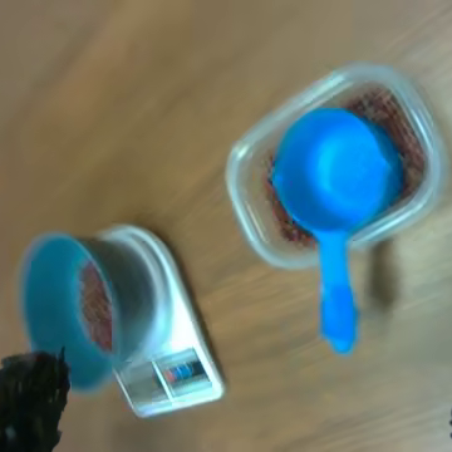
Is the tub at pixel (246,200) within 0.03 m of the gripper's line of approach? (Y/N)
N

How far in front of the tool tip does the tub at pixel (246,200) sit along the gripper's axis, ignoring sideways offset? (in meters) Leave out the unit.
0.245

